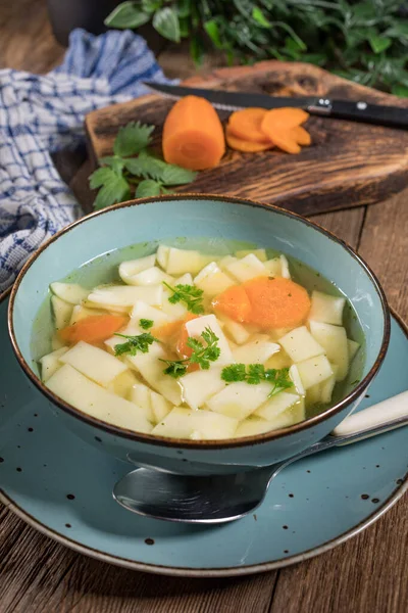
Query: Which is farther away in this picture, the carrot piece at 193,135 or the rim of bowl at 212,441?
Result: the carrot piece
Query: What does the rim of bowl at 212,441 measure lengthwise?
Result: roughly 6.0 inches
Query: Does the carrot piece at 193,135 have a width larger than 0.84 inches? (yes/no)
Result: yes
